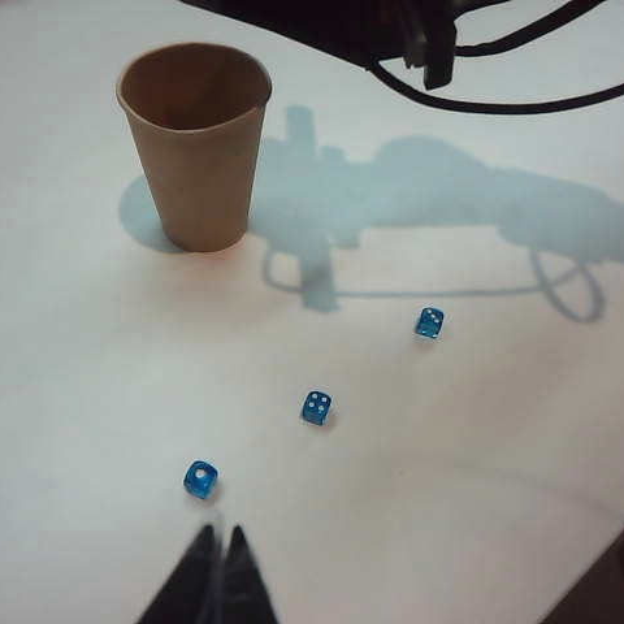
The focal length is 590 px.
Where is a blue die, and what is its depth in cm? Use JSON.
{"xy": [202, 475], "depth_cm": 25.6}
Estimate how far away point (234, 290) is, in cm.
33.0
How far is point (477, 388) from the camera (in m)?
0.30
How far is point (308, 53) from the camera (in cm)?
47.9
